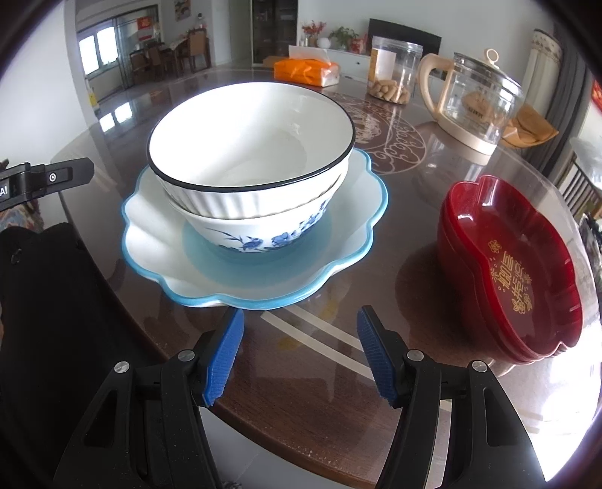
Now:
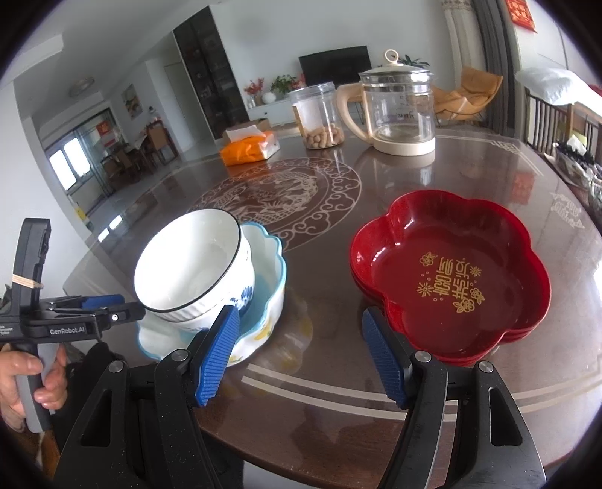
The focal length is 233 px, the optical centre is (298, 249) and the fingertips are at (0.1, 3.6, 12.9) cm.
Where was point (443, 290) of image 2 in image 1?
[505, 282]
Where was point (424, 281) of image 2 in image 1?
[492, 266]
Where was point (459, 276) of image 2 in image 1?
[517, 276]
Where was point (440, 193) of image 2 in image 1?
[516, 192]
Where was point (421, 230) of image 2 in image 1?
[492, 216]
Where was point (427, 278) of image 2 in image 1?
[494, 264]
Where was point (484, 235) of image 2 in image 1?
[537, 250]
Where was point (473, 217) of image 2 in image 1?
[533, 229]
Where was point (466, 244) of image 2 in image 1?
[522, 250]
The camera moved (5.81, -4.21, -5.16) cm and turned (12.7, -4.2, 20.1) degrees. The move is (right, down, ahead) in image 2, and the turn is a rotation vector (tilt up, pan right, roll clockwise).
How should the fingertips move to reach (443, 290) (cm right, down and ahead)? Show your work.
Match in image 1: (505, 282)
Lens distortion: too large to triangulate
Depth ≈ 16.7 cm
Right of the camera ≈ 12.3 cm
Down from the camera ≈ 3.5 cm
Offset = (right, down, depth) - fingertips = (12.3, 3.5, 16.7) - (0.1, 3.6, 12.9) = (12.2, -0.1, 3.8) cm
If I closed now, would that point be between the fingertips? no
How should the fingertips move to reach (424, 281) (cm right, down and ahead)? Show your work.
Match in image 1: (492, 266)
Lens distortion: too large to triangulate
Depth ≈ 17.9 cm
Right of the camera ≈ 11.0 cm
Down from the camera ≈ 2.9 cm
Offset = (right, down, depth) - fingertips = (11.0, 2.9, 17.9) - (0.1, 3.6, 12.9) = (10.9, -0.7, 5.0) cm
If I closed now, would that point be between the fingertips? no
